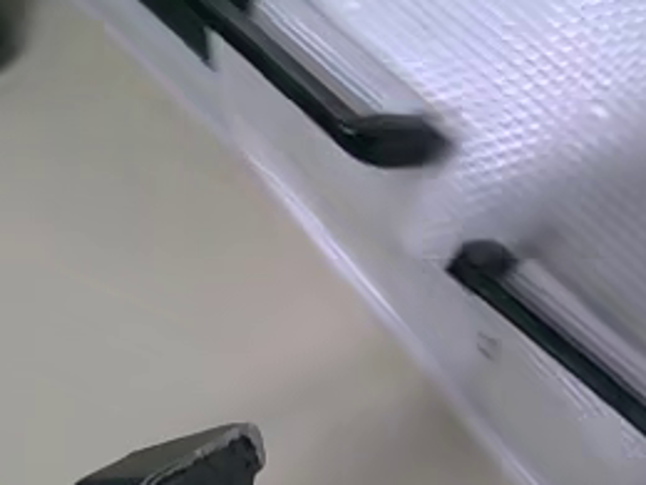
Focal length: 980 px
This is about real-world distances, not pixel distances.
what is distance between pixel (x=627, y=240) and pixel (x=530, y=212) 0.010 m
what is distance between pixel (x=378, y=48) and pixel (x=326, y=254) 0.051 m
what is distance between pixel (x=391, y=31) and pixel (x=368, y=103) 0.009 m
Pixel (x=510, y=346) further away than pixel (x=326, y=254)? Write 1 for yes and 0 for no. 0
Give me the range from the camera to pixel (x=391, y=31). 0.106 m
